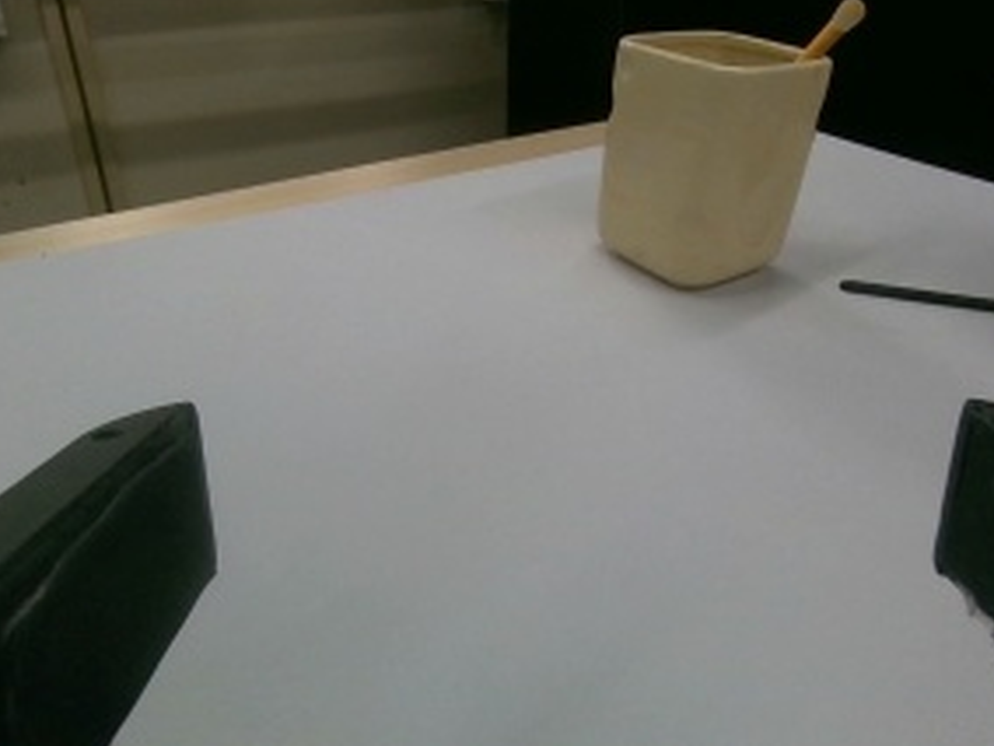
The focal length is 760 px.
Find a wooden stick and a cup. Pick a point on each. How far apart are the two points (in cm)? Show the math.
Wooden stick: pixel (848, 15), depth ~ 34.9 cm
Cup: pixel (712, 134), depth ~ 34.3 cm
Gap in the image plane ~ 8.7 cm
Depth gap = 34.9 - 34.3 = 0.6 cm
Distance = sqrt(gap in the image plane**2 + depth gap**2) = sqrt(8.7**2 + 0.6**2) = 8.7 cm
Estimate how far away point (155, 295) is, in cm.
35.8
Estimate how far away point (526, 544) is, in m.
0.240
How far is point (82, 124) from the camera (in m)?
1.333
